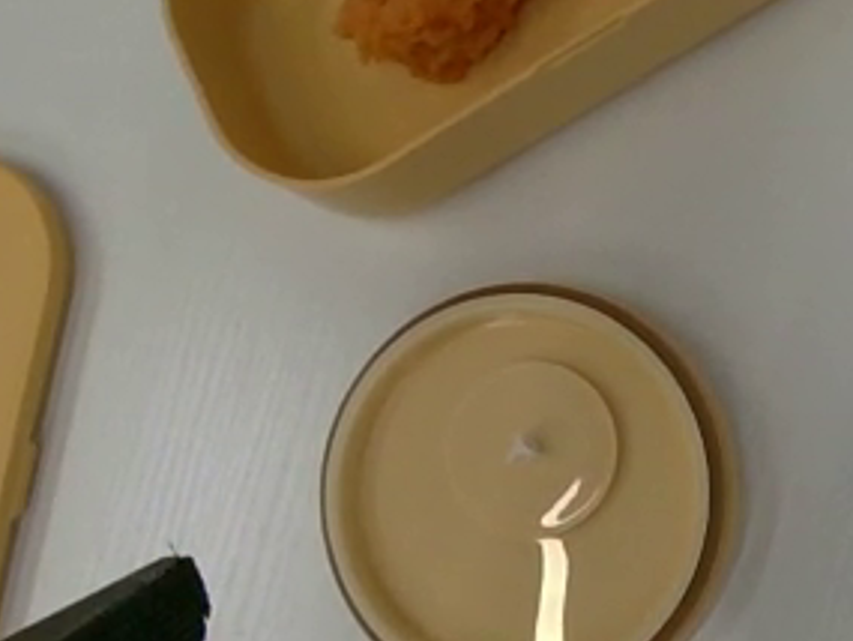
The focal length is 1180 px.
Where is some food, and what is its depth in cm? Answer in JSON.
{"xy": [435, 1], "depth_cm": 29.7}
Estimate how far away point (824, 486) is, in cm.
29.6
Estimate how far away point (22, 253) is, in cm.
35.8
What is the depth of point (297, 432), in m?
0.335
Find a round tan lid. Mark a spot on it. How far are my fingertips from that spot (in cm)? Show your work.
Where the fingertips would meet: at (547, 583), depth ~ 14.9 cm
Round tan lid: at (528, 459), depth ~ 30.6 cm
Ahead = object depth - fingertip depth = 30.6 - 14.9 = 15.7 cm
Right of the fingertips ~ -0.9 cm
Down from the fingertips ~ -1.1 cm
Straight-line distance = sqrt(ahead**2 + right**2 + down**2) = sqrt(15.7**2 + (-0.9)**2 + (-1.1)**2) = 15.8 cm
